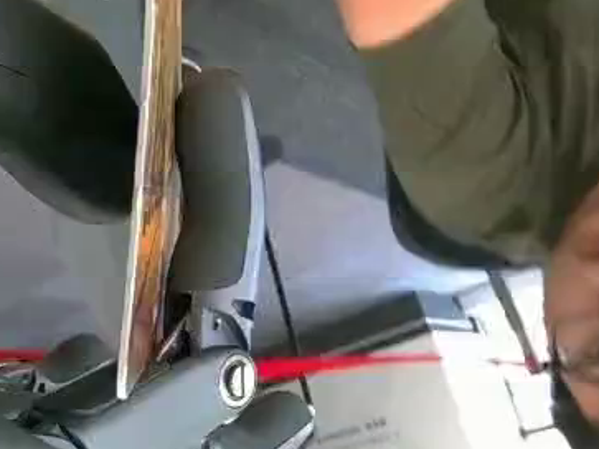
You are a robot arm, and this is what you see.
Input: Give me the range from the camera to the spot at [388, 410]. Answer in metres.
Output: 5.001 metres
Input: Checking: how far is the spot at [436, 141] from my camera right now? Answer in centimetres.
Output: 63.1 centimetres
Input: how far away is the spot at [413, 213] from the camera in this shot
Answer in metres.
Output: 0.706 metres
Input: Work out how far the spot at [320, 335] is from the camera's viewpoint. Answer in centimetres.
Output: 477.0 centimetres
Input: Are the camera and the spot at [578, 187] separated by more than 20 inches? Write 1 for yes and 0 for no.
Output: 1
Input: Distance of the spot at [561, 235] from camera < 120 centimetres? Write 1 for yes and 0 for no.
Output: 1
